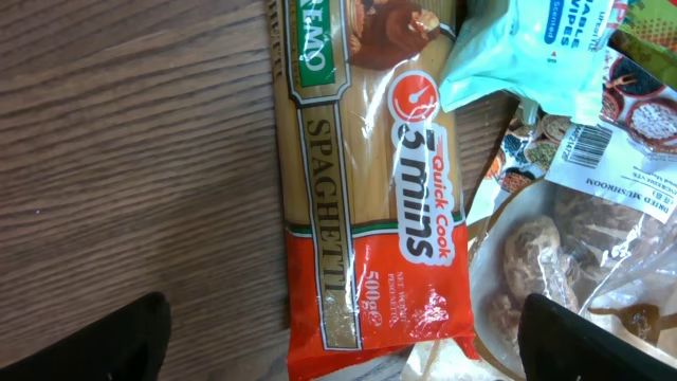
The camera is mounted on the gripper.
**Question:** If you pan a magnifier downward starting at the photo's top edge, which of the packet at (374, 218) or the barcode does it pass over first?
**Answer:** the barcode

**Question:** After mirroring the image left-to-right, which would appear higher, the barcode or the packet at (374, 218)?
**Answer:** the barcode

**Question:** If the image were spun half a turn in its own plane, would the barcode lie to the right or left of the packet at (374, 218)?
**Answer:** left

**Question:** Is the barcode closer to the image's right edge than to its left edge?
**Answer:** yes

